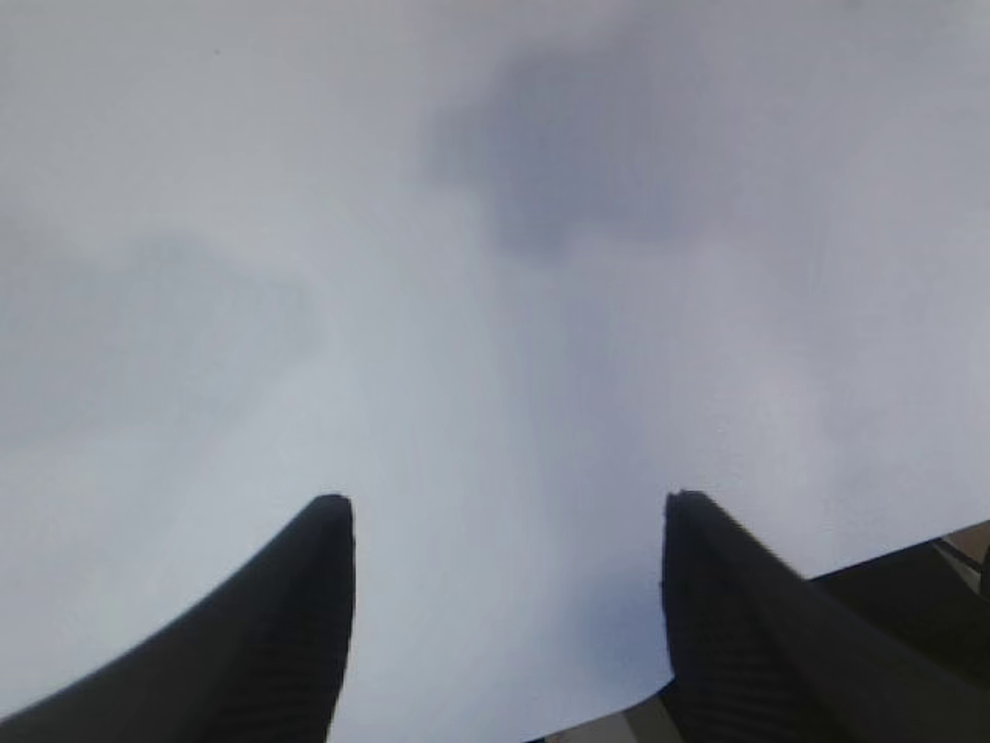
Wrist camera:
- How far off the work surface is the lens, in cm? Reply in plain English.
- The camera is at 25.7 centimeters.
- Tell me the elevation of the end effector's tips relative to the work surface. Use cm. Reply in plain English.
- The tips are 14.1 centimeters up.
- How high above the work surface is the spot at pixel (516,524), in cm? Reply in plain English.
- It's 0.0 centimeters up.
